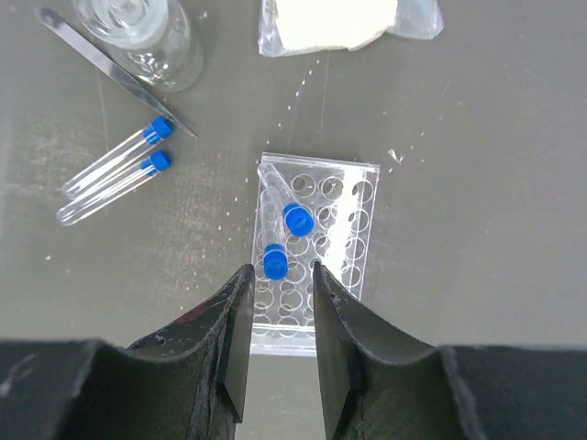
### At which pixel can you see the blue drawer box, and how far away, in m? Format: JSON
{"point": null, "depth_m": null}

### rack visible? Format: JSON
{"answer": true}

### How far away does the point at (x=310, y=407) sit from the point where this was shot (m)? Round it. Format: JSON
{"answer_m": 0.29}

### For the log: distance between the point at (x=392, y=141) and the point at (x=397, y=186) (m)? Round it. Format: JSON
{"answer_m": 0.03}

